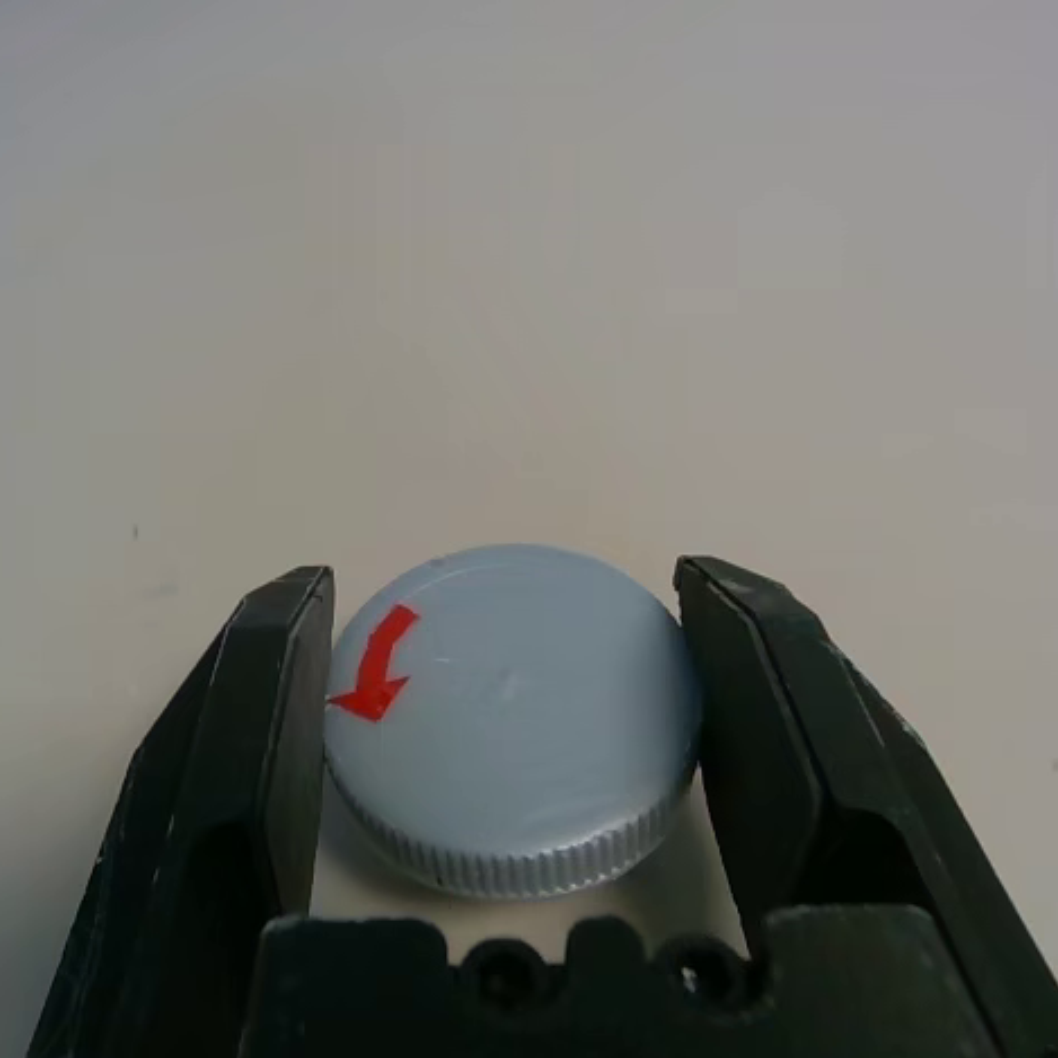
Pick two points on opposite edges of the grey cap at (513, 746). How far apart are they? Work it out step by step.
Real size ≈ 4.7 cm
Edge pixels: (513, 544), (513, 898)
Size in the image = 898 - 544 = 354 px
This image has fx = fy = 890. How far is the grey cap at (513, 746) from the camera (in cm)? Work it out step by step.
Distance from the camera = focal length * real size / size in the image = 890 * 4.7 / 354 = 11.8 cm
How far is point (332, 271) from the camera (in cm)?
21.9
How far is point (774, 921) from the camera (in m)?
0.06
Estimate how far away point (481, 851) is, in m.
0.10
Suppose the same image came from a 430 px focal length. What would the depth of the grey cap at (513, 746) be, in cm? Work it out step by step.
Distance from the camera = focal length * real size / size in the image = 430 * 4.7 / 354 = 5.7 cm
